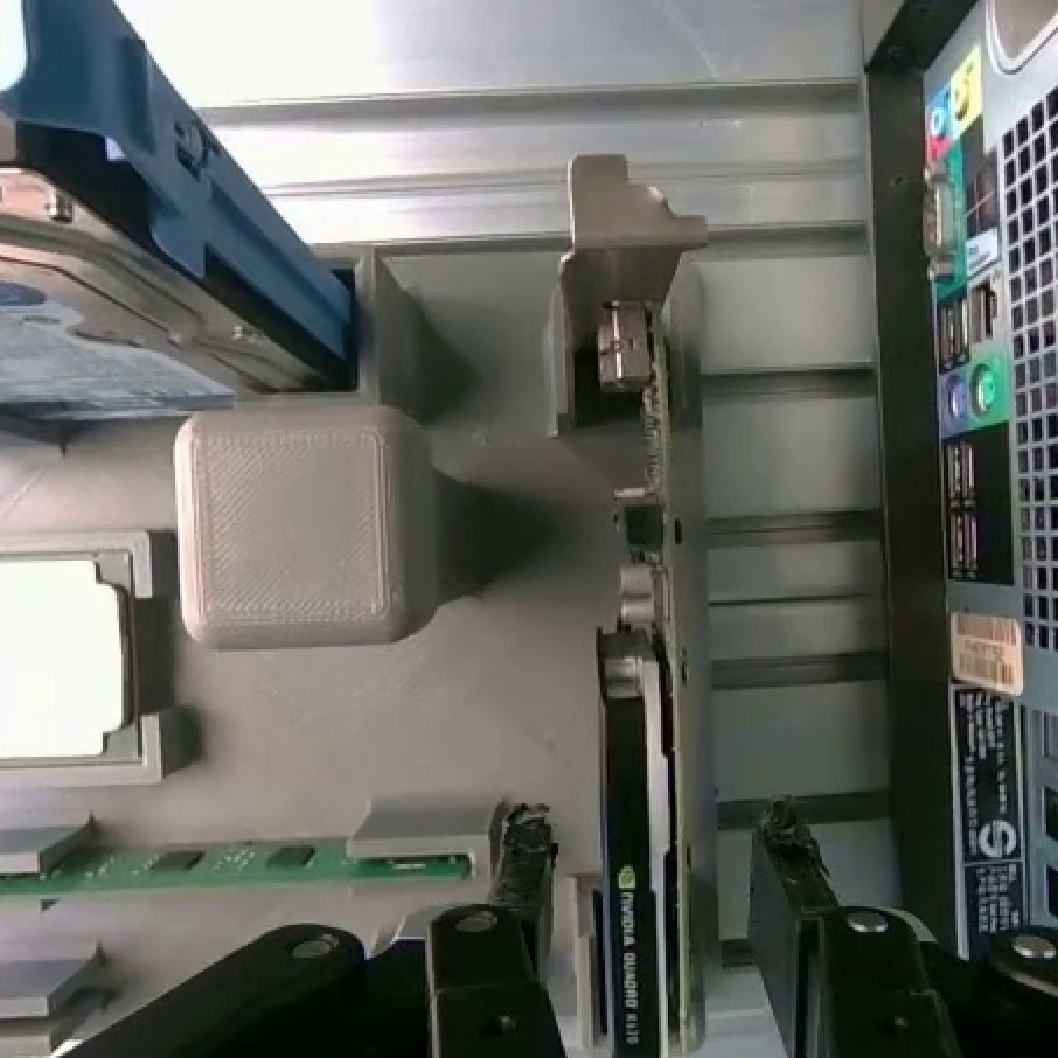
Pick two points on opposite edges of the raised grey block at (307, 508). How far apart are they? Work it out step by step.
Physical size ≈ 2.9 cm
Edge pixels: (303, 406), (314, 646)
Apparent size = sqrt((314 - 303)^2 + (646 - 406)^2) = 240 px
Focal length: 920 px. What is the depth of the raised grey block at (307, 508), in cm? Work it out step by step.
Distance from the camera = focal length * physical size / apparent size = 920 * 2.9 / 240 = 11.1 cm
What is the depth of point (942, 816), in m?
0.246
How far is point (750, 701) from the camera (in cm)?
25.7
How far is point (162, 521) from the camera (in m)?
0.244
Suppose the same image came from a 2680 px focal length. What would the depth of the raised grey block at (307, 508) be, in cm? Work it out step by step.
Distance from the camera = focal length * physical size / apparent size = 2680 * 2.9 / 240 = 32.4 cm
